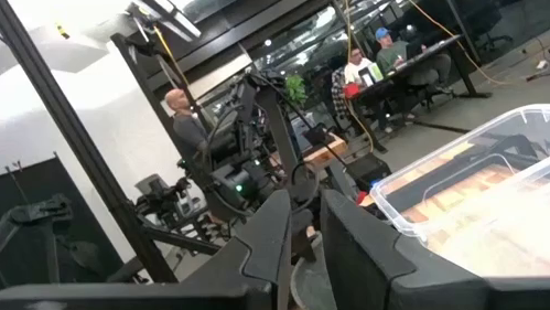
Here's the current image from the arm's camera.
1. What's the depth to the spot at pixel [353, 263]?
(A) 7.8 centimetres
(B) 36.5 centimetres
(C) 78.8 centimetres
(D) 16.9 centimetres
A
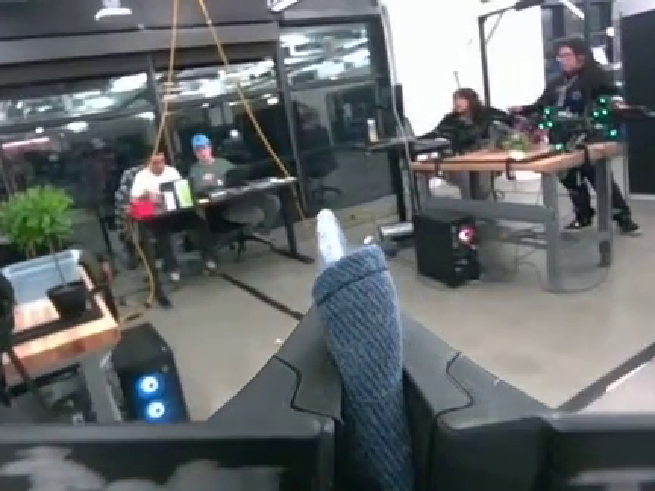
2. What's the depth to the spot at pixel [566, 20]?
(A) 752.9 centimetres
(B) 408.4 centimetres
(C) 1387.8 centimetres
B
